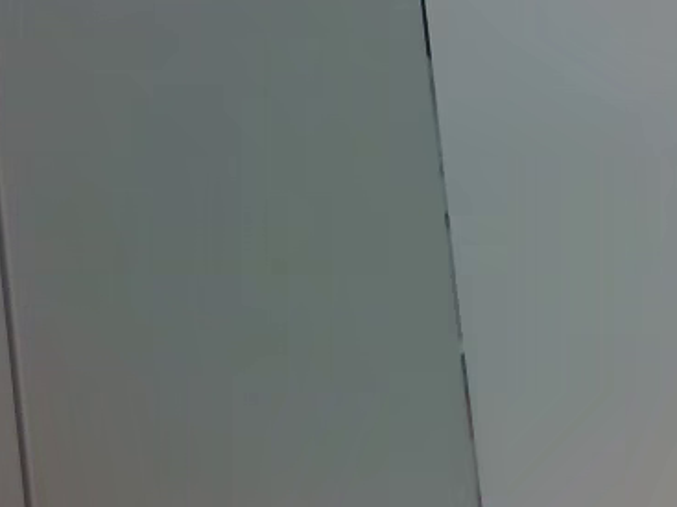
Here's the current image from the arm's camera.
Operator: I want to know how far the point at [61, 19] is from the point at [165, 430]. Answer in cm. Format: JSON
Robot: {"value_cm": 18.3}
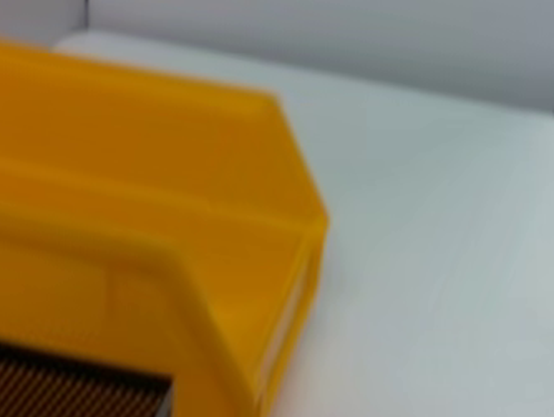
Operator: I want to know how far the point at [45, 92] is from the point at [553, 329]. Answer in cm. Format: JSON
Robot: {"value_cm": 28.5}
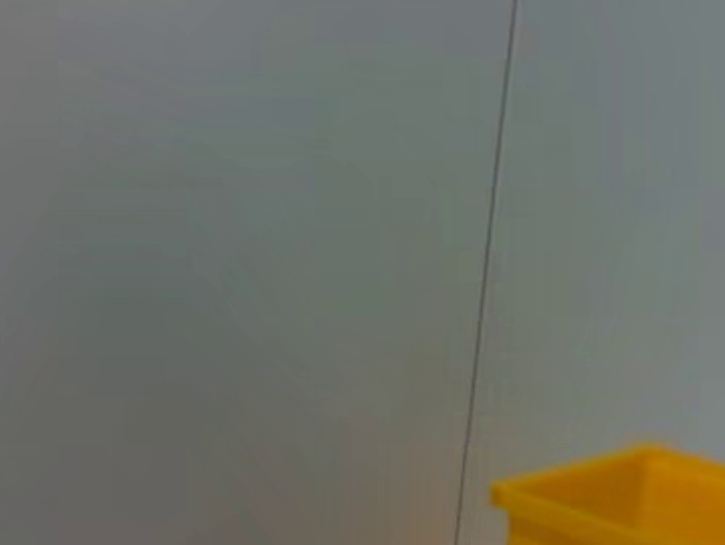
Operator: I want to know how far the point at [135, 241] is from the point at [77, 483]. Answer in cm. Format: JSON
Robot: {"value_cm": 9.6}
